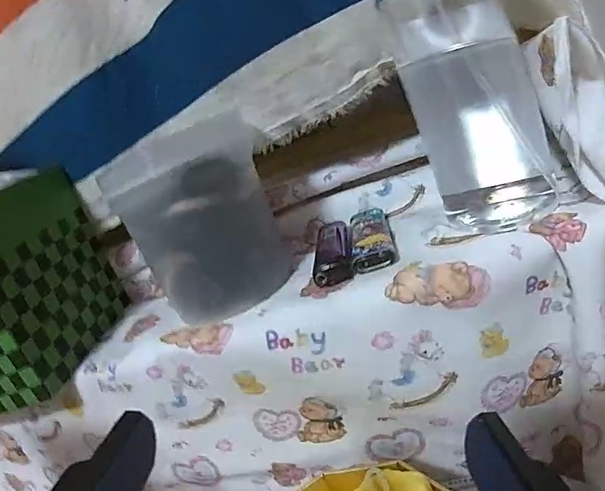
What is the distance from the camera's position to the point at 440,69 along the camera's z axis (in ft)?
0.711

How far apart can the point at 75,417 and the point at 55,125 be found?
216mm

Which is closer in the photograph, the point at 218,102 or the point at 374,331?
the point at 374,331

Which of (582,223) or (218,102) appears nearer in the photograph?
(582,223)

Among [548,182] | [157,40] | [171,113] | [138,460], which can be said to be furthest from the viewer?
[171,113]

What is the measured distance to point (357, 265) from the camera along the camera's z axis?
0.750 feet

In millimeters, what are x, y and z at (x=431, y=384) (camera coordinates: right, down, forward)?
(66, 70, 211)

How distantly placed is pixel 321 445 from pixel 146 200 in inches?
6.78

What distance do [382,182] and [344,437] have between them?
17.2 cm

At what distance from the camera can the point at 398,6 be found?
0.210 meters

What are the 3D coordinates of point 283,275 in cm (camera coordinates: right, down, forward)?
(-1.1, 1.8, 26.1)

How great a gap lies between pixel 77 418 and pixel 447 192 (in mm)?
280

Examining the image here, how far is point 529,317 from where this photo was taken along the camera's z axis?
0.200m

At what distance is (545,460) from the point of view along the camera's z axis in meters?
0.226

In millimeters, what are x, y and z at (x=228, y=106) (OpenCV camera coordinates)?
(-48, -90, 275)

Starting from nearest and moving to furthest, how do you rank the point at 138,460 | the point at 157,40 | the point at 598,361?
the point at 138,460, the point at 598,361, the point at 157,40

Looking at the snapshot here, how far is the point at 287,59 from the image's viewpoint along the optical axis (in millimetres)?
245

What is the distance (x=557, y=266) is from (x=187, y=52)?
25.2 cm

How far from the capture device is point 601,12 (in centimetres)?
18.9

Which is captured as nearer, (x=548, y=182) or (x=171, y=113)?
(x=548, y=182)

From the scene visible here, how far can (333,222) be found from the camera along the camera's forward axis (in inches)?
12.09

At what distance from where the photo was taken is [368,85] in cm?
25.3

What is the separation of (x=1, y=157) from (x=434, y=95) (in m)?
0.333
